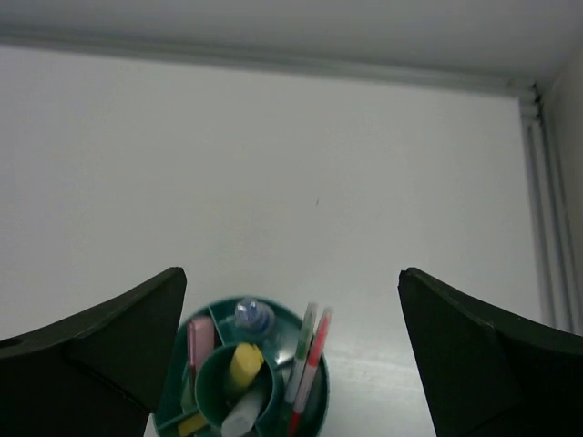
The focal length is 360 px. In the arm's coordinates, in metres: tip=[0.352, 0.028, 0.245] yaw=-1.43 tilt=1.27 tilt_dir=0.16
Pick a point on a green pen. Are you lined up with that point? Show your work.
Green pen: at (306, 332)
Where the gripper would land if lowered vertically: (303, 329)
Offset right in the picture ~ 0.003 m
Offset up in the picture ~ -0.003 m
Picture right, in the arm's axes = (cos(yaw), sin(yaw)) = (cos(-1.43), sin(-1.43)) = (0.140, -0.990)
Picture up, in the arm's axes = (-sin(yaw), cos(yaw)) = (0.990, 0.140)
Move = offset right * picture right + offset up * picture up = 0.003 * (0.140, -0.990) + (-0.003) * (0.990, 0.140) = (-0.003, -0.003) m
New position = tip + move = (0.352, 0.028) + (-0.003, -0.003) = (0.349, 0.025) m
Distance to move = sqrt((-0.003)**2 + (-0.003)**2) = 0.004 m
Lined up (within 0.02 m)? 0.004 < 0.02, so yes
